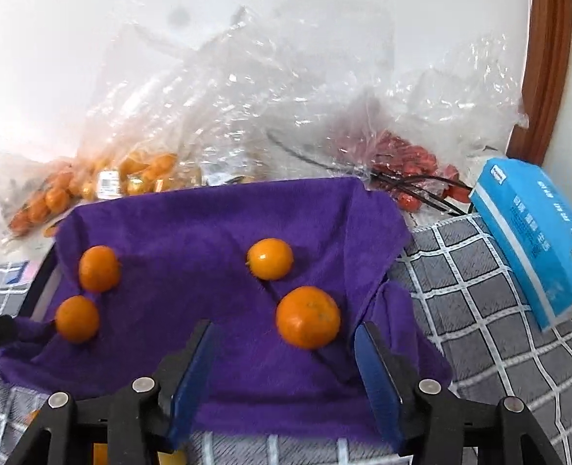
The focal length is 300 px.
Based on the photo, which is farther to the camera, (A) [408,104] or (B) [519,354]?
(A) [408,104]

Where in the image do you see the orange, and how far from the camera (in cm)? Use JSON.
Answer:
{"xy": [308, 316], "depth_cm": 18.2}

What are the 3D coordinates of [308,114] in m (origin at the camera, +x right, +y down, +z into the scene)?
(0.020, -0.105, 0.255)

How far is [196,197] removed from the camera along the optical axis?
28.8cm

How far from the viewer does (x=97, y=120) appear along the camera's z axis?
1.023 ft

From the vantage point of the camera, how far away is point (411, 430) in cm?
6.0

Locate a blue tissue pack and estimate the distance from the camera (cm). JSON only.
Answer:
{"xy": [539, 231], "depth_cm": 17.6}

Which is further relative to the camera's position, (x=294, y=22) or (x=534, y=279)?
(x=294, y=22)

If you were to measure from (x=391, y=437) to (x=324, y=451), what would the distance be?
0.111 metres

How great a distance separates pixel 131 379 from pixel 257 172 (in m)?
0.226

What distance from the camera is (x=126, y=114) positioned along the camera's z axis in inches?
12.46

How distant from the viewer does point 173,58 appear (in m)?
0.289

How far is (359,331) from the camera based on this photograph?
0.105 meters

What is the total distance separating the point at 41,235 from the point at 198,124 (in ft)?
0.907

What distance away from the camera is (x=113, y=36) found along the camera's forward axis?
297mm

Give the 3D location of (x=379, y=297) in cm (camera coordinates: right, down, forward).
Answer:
(6.1, 4.2, 18.7)

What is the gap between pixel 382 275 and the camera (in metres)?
0.200

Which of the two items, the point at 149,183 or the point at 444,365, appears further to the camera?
the point at 149,183

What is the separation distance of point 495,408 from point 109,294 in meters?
0.285
